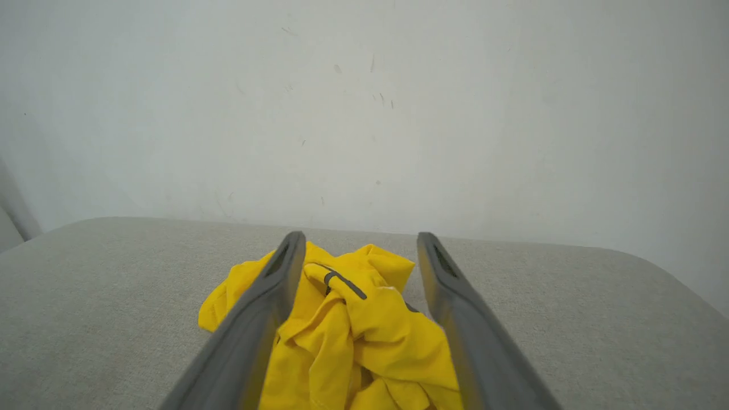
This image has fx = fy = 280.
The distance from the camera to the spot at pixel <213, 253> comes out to 16 inches.
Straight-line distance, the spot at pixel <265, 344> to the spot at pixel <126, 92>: 31 inches.
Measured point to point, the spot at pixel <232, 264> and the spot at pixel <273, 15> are 17 inches apart.
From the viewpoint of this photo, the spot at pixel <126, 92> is 24 inches away.
